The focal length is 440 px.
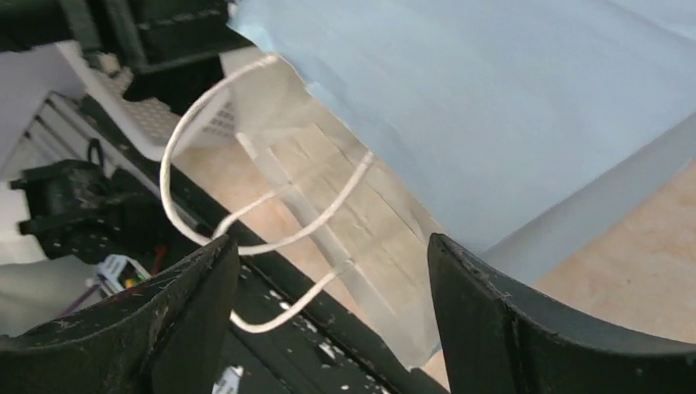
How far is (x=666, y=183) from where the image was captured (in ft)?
1.123

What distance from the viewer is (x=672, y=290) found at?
1.083 ft

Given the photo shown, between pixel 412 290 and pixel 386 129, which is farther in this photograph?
pixel 412 290

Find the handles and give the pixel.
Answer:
(165, 171)

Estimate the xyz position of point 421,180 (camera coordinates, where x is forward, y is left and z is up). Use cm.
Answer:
(16.7, -2.8, 0.6)

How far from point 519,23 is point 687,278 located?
0.789 feet

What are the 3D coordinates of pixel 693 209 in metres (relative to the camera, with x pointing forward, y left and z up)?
(0.333, -0.262, -0.010)

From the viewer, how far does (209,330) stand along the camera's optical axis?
11.8 centimetres

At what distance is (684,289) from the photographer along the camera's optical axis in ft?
1.074

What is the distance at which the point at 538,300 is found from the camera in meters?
0.093

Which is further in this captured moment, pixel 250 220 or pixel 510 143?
pixel 250 220

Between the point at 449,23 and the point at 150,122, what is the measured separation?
33.8 centimetres

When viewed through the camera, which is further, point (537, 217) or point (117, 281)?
point (117, 281)

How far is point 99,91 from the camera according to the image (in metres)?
0.448

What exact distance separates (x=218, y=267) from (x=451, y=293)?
6.5cm

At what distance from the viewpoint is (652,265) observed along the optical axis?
0.337 meters

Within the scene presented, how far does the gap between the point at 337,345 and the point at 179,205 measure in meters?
0.252

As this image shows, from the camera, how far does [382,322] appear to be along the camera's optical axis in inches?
9.86
